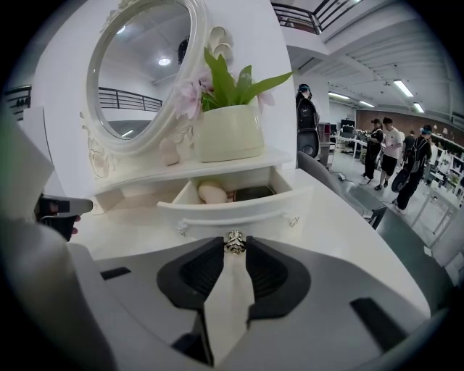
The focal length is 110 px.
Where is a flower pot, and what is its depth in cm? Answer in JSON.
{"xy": [228, 134], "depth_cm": 14.3}
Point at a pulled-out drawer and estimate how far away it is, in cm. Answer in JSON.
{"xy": [232, 206], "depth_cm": 10.2}
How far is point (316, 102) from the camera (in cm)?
235.6
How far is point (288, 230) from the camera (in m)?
0.115
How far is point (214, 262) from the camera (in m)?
0.088
